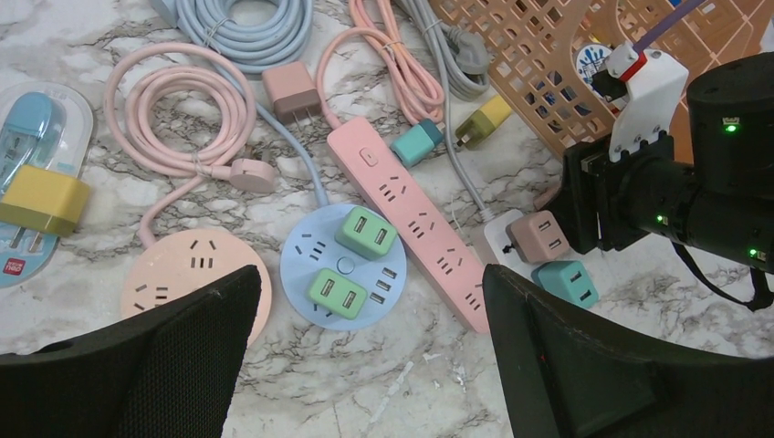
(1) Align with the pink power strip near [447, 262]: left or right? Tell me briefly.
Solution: The pink power strip? right.
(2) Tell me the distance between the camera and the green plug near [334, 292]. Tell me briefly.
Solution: I'd estimate 285 millimeters.
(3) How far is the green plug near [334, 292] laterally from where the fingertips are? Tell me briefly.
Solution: 32 millimeters to the left, roughly.
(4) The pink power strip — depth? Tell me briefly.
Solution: I'd say 361 millimeters.
